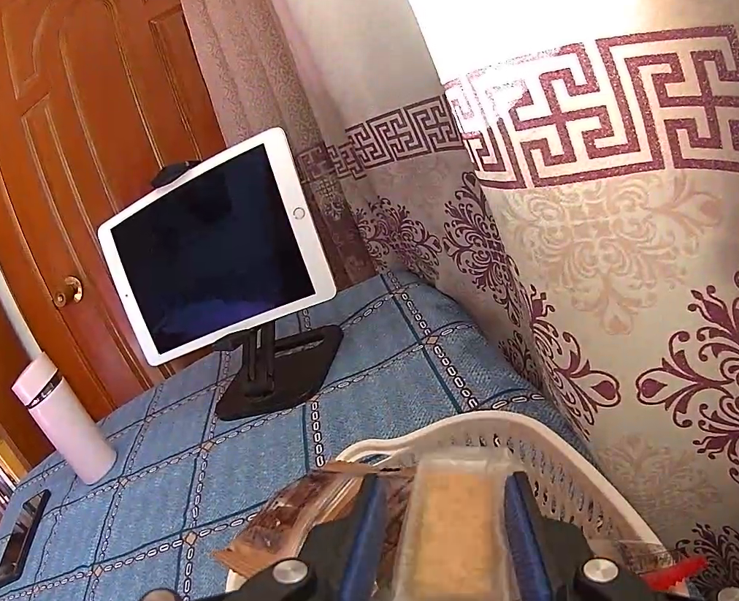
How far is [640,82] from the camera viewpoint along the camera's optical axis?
4.54 inches

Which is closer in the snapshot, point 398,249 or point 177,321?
point 177,321

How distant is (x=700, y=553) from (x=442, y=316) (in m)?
0.323

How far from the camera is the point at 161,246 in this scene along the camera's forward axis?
1.388ft

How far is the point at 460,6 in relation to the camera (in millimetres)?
143

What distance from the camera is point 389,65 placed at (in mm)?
359

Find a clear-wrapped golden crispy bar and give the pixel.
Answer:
(456,547)

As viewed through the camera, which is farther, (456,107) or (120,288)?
(120,288)

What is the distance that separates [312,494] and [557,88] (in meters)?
0.170

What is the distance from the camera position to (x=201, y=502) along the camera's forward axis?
348 mm

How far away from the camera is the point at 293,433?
0.387 meters

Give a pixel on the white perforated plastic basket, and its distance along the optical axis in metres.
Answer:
(566, 465), 0.156 metres

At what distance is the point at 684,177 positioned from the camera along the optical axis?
0.122 m

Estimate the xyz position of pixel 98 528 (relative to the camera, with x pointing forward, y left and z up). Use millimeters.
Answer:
(370, 303, -221)

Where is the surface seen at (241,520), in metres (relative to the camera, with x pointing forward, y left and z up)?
(0.309, 0.106, -0.164)

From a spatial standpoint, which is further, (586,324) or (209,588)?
(209,588)

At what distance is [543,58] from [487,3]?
0.103 feet

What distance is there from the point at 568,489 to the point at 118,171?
1.120m

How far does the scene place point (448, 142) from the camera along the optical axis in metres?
0.365
